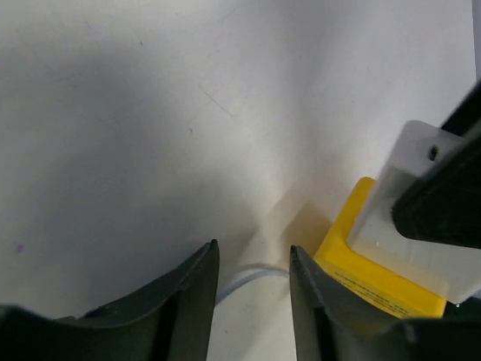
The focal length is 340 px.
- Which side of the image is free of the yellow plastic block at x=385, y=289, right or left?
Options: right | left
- left
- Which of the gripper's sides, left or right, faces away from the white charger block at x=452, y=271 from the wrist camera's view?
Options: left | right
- left
